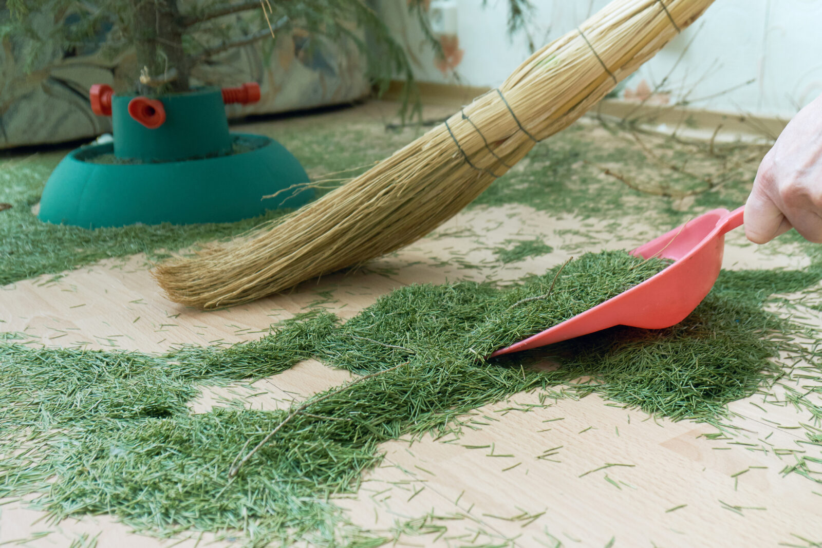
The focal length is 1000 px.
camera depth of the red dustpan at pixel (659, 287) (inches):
32
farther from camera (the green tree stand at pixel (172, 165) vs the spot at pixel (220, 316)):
green tree stand at pixel (172, 165)
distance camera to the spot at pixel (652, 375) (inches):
31
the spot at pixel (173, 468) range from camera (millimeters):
713
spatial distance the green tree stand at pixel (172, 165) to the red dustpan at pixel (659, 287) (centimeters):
64
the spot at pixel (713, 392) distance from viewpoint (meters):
0.79
